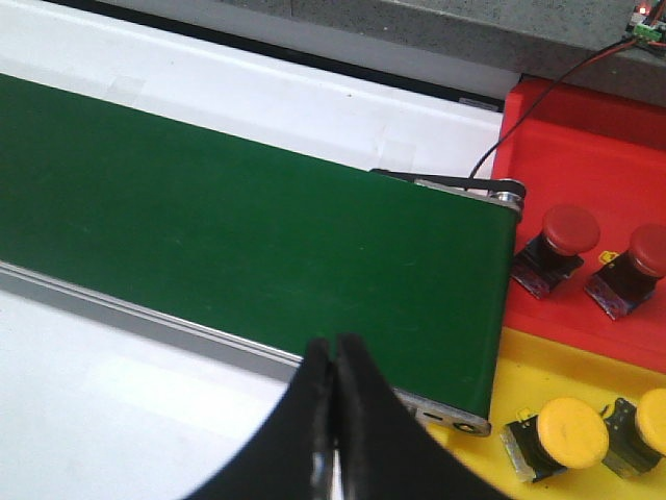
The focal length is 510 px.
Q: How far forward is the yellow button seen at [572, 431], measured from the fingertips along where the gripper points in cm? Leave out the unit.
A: 12.9
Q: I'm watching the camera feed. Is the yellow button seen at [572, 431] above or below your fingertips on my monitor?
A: below
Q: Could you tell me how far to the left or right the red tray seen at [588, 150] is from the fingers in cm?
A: right: 23.4
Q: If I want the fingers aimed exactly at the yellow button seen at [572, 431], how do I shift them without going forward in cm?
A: right: 12.8, then down: 12.6
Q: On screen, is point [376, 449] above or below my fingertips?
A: below
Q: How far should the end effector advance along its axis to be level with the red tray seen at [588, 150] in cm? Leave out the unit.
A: 38.0
